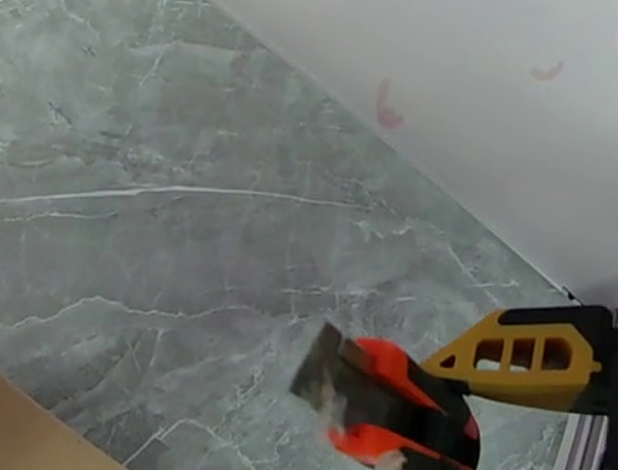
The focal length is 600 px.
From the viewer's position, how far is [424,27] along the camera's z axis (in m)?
0.612

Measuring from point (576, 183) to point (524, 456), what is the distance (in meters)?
0.308

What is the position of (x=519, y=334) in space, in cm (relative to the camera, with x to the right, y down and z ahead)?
(6.8, 3.3, 18.4)

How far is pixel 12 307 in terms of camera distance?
37.0 centimetres

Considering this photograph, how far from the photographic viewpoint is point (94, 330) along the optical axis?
1.274ft

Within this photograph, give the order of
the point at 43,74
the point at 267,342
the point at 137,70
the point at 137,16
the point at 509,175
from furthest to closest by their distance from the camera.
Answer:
the point at 509,175 → the point at 137,16 → the point at 137,70 → the point at 43,74 → the point at 267,342

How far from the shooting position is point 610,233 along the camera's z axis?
62.0 cm

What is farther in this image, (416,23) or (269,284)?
(416,23)

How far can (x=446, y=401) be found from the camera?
183mm

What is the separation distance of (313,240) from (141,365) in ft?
0.628

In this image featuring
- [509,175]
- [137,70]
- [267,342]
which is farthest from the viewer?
[509,175]

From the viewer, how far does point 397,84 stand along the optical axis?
26.10 inches

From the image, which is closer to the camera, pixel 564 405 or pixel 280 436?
pixel 564 405

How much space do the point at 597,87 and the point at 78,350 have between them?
53.1 cm

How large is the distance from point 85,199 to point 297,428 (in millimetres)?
234

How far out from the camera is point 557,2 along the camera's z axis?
0.523 metres

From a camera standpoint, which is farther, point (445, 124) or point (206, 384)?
point (445, 124)

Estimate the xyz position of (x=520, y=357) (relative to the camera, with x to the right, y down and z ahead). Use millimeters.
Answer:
(69, 41, 186)

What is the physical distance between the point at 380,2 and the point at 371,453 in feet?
1.888

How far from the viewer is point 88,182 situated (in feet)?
1.481

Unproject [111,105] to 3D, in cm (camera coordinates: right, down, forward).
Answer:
(-17.8, -11.3, 50.4)

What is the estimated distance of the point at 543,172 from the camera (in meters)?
0.626

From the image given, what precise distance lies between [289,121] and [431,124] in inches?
7.06
